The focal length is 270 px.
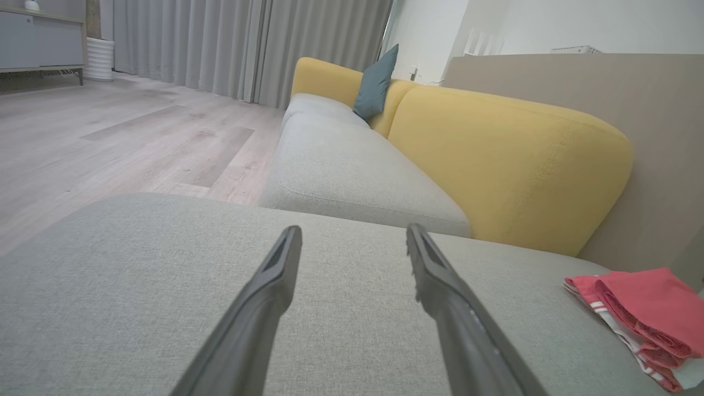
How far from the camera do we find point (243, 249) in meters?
0.323

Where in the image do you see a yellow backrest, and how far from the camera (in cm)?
(511, 159), 70.2 cm

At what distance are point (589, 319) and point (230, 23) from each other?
388.8 centimetres

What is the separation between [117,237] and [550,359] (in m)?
0.497

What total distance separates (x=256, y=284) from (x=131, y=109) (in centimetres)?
251.2

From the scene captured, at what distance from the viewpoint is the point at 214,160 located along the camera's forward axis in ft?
4.828

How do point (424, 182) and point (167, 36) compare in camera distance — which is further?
point (167, 36)

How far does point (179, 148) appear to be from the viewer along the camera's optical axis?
149.3cm

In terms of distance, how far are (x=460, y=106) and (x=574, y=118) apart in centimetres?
43.8

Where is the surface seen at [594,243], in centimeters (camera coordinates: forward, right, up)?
(75.4, 70.4, -9.8)

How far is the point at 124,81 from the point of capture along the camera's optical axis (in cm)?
262.9

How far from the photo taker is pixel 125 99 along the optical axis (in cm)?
206.0

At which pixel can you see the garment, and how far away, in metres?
[644,313], 0.322 metres

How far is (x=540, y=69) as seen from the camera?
1038 millimetres

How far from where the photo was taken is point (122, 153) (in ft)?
4.164

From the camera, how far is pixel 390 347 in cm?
24.8

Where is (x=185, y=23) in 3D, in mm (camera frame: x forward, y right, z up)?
(2925, -1870, 2104)

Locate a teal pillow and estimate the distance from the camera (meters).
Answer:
(377,82), 1.784 meters

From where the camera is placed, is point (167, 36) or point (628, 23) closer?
point (628, 23)

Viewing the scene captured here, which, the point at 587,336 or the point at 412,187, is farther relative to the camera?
the point at 412,187
